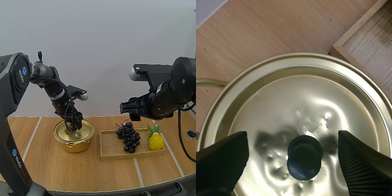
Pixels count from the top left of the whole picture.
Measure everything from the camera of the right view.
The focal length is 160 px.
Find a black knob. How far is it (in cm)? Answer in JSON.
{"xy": [304, 156], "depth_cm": 10.5}
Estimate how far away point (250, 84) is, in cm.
13.3
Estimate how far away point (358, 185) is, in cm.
7.8
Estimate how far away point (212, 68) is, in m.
0.21
